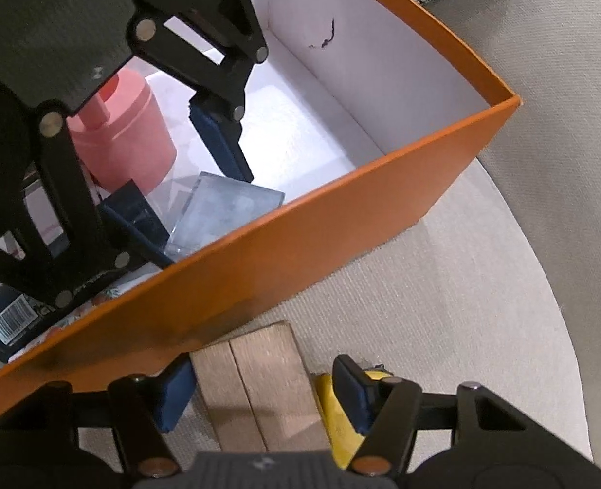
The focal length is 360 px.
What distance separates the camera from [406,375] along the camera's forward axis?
0.20 metres

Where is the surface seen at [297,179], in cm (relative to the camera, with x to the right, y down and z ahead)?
(-0.2, -3.7, 20.8)

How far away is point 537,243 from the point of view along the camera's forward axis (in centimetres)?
25.3

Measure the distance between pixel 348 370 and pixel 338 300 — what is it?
0.10 meters

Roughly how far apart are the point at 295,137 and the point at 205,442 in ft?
0.60

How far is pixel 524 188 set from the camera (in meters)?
0.25

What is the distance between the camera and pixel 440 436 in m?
0.18

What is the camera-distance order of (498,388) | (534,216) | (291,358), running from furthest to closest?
(534,216)
(498,388)
(291,358)

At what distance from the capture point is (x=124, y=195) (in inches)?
7.50

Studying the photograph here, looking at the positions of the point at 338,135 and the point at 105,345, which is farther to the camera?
the point at 338,135

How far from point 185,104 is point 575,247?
0.30m

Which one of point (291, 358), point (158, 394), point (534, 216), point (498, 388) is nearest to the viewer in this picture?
point (158, 394)

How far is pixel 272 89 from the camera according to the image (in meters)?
0.23

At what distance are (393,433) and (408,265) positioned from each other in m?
0.17

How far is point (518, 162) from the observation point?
0.25 metres

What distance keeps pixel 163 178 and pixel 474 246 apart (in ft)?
0.70

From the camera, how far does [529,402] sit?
0.20m

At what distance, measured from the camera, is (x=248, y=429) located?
12.4 cm

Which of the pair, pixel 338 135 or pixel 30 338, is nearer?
pixel 30 338

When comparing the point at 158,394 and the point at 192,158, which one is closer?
the point at 158,394

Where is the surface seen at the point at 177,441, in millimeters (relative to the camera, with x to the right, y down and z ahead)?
(-65, 104, 167)

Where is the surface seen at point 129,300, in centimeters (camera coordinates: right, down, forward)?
(-4.7, 1.5, 9.2)

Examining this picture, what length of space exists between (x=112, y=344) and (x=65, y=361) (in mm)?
18
